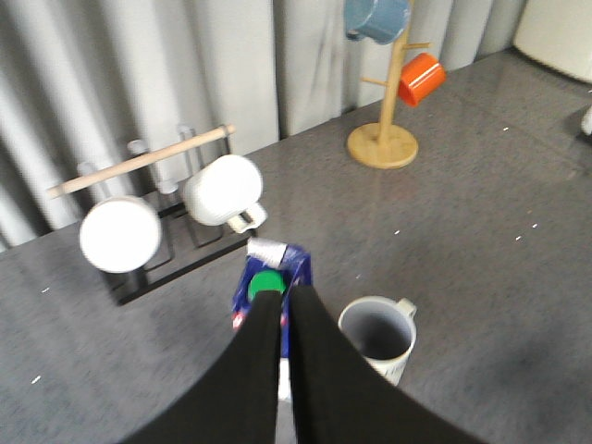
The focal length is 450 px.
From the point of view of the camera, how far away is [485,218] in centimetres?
73.4

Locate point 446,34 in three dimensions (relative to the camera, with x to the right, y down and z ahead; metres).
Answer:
(0.309, -0.344, 0.941)

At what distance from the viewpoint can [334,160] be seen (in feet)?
2.80

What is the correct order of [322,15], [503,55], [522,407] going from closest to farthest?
1. [522,407]
2. [322,15]
3. [503,55]

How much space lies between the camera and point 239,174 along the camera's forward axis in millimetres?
602

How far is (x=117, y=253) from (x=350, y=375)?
514 mm

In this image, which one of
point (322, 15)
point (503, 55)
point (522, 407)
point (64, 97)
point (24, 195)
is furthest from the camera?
point (503, 55)

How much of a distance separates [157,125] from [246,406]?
2.318 feet

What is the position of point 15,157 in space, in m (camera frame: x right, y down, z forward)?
(-0.392, -0.061, 0.637)

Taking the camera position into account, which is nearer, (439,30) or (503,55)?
(439,30)

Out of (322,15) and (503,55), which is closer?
(322,15)

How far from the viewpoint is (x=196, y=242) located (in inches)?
27.82

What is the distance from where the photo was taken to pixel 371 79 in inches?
35.93

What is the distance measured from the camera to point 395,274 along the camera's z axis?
66.6cm

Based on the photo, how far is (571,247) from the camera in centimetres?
68.7

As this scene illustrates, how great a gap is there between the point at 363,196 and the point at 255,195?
0.792ft

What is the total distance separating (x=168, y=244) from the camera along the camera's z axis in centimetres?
70.0

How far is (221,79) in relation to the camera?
74.3 cm

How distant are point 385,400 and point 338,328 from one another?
0.02m

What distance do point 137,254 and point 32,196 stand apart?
271 millimetres

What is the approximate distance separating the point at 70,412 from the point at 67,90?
16.03 inches

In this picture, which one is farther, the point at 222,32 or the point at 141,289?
the point at 222,32

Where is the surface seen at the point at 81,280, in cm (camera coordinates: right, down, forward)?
(-31.1, 11.5, 66.3)
